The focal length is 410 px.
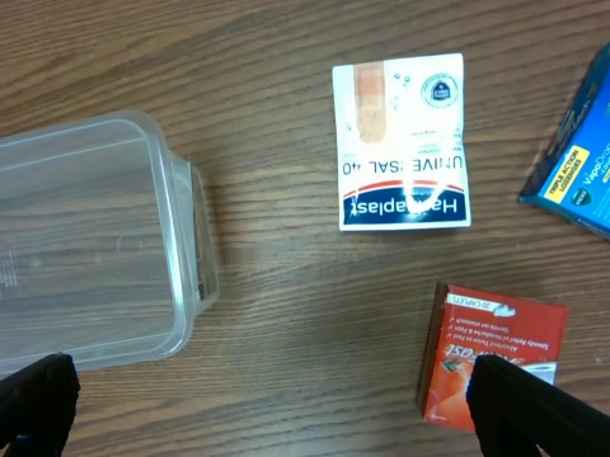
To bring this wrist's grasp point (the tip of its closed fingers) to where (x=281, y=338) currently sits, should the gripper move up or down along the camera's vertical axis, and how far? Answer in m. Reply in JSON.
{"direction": "down", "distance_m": 0.046}

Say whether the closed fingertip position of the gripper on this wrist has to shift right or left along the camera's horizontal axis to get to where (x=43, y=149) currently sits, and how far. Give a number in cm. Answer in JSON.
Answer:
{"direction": "left", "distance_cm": 14.2}

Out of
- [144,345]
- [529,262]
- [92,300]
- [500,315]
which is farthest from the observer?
[92,300]

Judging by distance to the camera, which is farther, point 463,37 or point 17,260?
point 17,260

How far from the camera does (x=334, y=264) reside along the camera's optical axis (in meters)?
0.301

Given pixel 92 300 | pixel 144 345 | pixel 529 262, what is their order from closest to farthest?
pixel 144 345
pixel 529 262
pixel 92 300

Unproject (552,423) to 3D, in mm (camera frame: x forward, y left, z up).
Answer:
(71, -40, -32)

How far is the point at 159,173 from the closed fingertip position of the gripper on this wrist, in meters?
0.151

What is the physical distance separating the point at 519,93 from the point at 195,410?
325 mm

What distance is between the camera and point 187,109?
1.018 feet

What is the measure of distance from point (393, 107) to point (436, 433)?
22.3 centimetres

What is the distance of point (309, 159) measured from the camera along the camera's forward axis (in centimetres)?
30.3

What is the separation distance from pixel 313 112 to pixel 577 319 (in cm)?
22.7

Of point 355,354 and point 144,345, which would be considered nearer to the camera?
point 144,345

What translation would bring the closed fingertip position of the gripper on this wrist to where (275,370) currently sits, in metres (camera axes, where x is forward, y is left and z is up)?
(0.208, 0.013, -0.070)

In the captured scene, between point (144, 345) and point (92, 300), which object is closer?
point (144, 345)

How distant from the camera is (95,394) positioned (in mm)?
313

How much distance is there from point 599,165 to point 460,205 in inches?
3.32

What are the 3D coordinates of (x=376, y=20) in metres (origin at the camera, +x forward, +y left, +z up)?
(0.301, -0.051, 0.150)

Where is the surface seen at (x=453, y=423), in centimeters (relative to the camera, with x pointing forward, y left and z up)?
(26.3, -9.1, -12.1)

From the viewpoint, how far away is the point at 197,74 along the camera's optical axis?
310 millimetres

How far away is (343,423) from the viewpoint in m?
0.298

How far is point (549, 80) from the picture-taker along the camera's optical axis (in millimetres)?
291

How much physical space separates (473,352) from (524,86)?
0.181 meters

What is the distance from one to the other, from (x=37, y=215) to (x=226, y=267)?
0.544ft

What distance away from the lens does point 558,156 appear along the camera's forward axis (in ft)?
0.869

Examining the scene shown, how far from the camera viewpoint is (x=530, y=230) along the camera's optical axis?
0.955 ft
